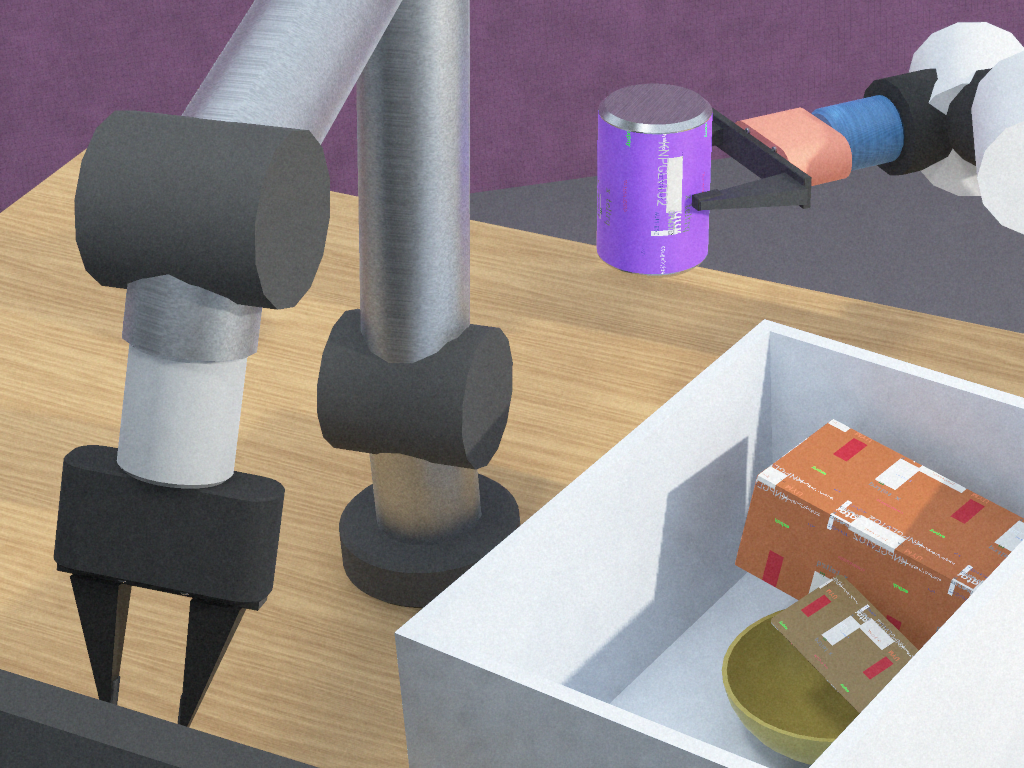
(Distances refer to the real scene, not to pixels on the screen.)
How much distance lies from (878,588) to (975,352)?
0.43 metres

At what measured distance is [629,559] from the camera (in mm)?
1716

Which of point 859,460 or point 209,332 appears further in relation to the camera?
point 859,460

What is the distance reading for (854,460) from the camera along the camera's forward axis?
172.4 cm

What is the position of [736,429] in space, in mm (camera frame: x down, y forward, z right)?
(29, 1784, 141)

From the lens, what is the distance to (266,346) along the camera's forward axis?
2.14m

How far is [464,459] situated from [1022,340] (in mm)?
502

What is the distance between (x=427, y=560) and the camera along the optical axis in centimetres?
183.1

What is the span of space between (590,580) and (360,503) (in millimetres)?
256

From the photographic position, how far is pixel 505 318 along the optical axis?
2149mm

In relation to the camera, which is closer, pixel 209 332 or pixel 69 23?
pixel 209 332

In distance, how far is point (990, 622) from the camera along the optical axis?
1.54 metres

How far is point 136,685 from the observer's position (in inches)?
70.75

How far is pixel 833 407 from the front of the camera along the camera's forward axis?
5.847ft

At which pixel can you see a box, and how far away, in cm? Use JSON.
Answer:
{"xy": [873, 530], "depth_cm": 166.6}

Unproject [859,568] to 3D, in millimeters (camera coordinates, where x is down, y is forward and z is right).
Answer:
(109, 1675, 205)

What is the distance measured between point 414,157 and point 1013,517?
0.42 meters

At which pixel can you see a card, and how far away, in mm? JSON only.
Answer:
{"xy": [846, 640], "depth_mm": 1654}

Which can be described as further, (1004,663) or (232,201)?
(1004,663)
